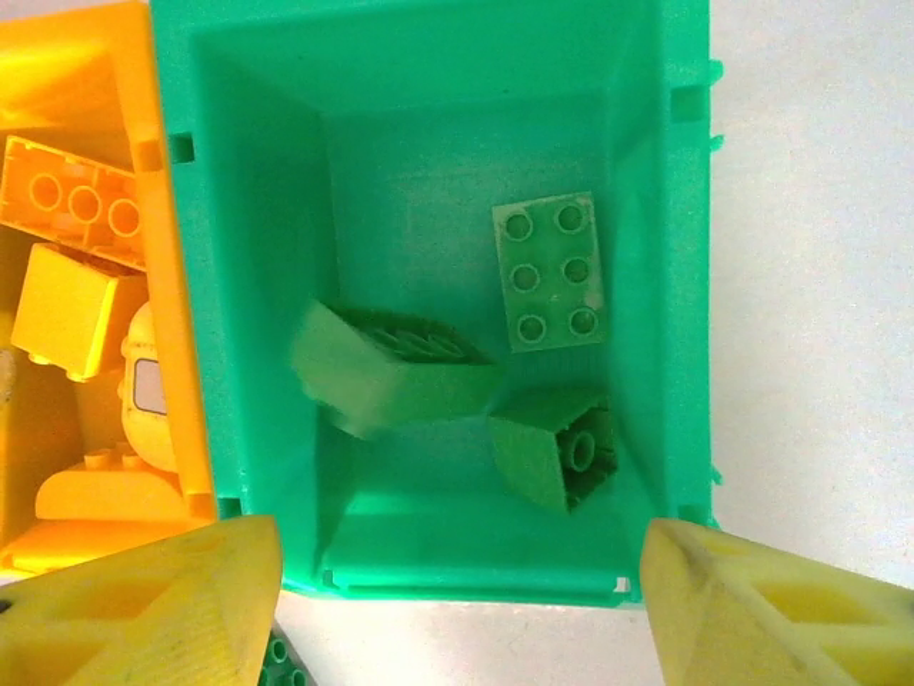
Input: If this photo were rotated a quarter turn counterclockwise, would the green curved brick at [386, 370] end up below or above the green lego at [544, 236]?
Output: below
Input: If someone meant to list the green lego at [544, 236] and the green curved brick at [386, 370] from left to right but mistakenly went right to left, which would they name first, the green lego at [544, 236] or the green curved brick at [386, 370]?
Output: the green lego
